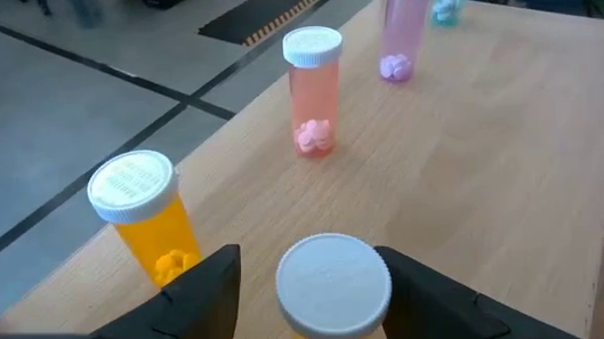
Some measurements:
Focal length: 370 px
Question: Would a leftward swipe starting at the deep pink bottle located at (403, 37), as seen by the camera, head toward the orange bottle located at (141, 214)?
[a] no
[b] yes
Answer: [b]

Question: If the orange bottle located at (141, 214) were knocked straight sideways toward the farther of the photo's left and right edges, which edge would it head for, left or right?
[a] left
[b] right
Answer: [b]

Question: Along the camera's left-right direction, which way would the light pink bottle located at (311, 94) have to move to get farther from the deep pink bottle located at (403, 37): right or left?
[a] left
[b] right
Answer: [a]

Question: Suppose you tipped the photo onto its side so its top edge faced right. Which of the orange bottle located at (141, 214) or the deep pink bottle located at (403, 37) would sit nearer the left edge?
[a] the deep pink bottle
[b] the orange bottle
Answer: [b]

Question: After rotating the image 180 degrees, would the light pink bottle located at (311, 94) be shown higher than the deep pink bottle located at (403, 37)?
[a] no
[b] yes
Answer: [b]

